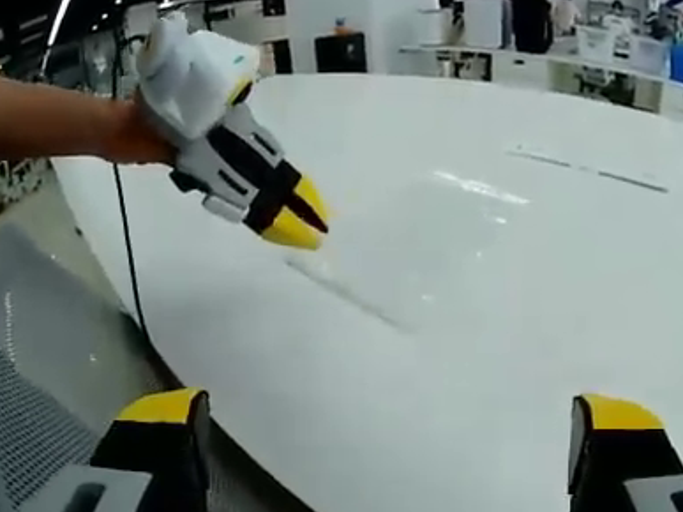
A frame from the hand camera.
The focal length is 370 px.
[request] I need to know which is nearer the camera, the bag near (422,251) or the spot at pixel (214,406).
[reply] the spot at pixel (214,406)
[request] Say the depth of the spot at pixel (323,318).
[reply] 31.8cm
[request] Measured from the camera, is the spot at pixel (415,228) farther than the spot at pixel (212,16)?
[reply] no
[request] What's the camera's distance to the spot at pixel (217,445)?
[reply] 22.7cm
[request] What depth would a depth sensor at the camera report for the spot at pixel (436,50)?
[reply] 226.0cm
